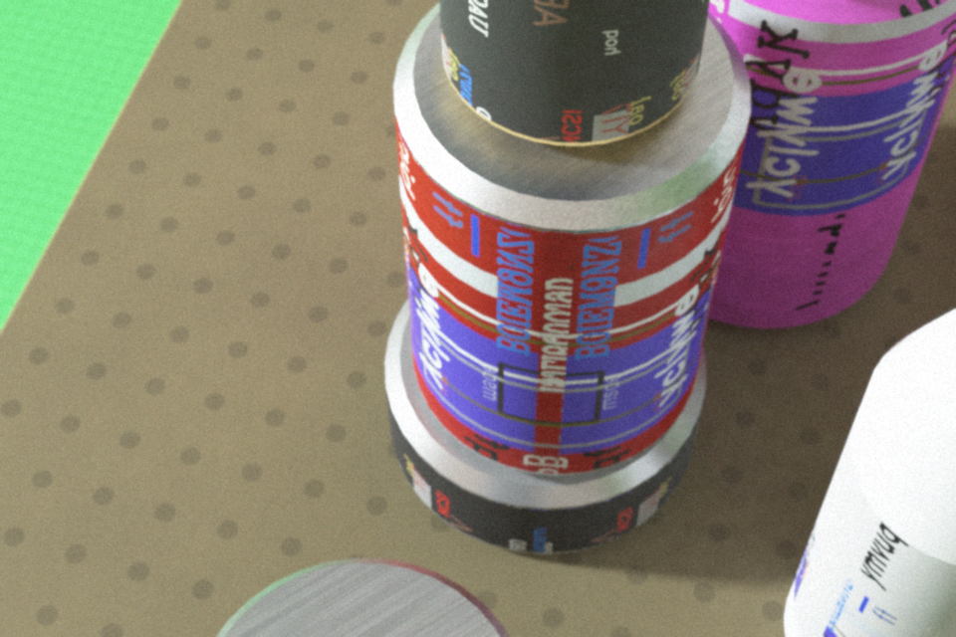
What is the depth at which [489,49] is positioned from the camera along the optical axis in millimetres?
302

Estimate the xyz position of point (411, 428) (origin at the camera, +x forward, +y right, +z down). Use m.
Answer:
(0.415, -0.017, 0.028)

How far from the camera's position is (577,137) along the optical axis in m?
0.314

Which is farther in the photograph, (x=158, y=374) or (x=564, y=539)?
(x=158, y=374)

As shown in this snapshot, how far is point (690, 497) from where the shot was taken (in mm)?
440

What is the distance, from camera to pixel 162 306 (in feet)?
1.562

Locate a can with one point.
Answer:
(563, 265)

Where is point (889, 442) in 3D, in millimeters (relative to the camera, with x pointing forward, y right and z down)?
(321, 82, 25)

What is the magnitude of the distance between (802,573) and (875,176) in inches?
4.03

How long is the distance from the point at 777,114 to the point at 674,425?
83 millimetres

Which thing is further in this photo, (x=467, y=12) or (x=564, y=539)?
(x=564, y=539)

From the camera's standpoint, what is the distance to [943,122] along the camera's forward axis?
1.683 ft

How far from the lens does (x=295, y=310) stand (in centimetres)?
47.5

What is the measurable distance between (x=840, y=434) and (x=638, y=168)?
162mm

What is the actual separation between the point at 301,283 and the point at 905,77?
7.43 inches

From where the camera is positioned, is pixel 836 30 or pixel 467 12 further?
pixel 836 30

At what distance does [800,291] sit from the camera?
0.448 metres

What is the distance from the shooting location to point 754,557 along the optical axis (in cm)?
43.0
